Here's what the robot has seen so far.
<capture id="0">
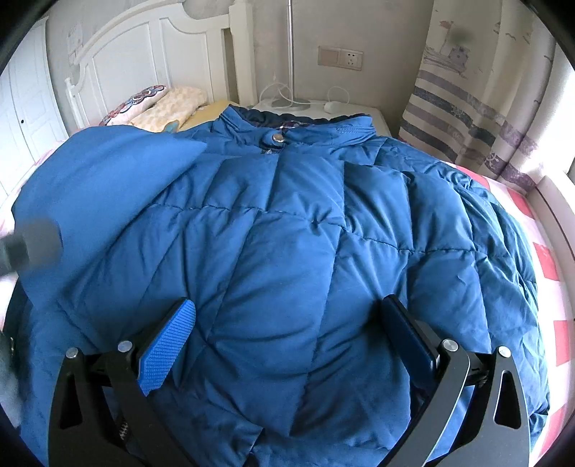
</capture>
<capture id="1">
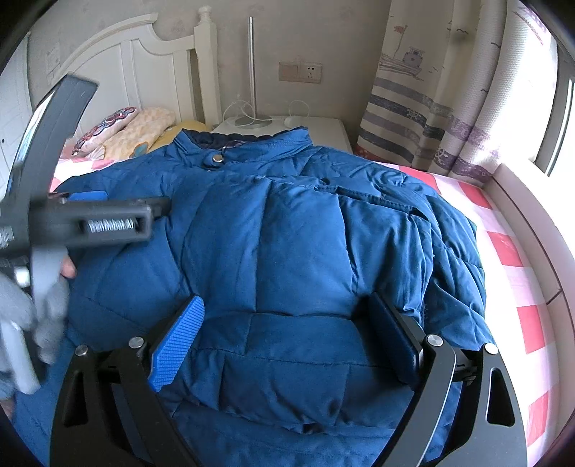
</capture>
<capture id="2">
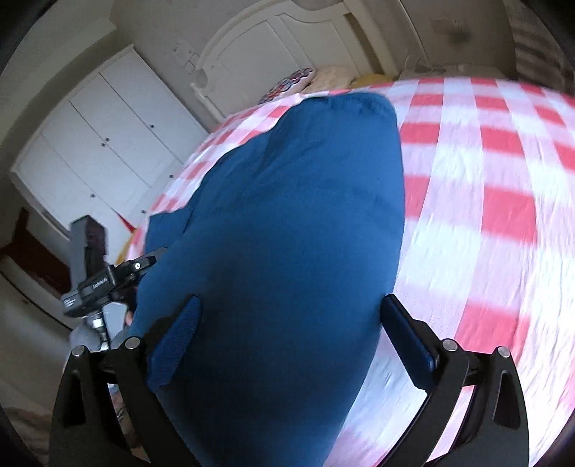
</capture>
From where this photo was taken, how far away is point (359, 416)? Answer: approximately 118mm
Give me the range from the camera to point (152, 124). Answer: approximately 1478mm
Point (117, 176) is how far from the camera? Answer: approximately 1370mm
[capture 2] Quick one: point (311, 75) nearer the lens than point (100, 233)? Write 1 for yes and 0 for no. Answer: 0
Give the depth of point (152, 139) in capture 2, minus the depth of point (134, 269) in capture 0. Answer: 1404mm
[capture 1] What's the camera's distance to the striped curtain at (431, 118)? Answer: approximately 379mm
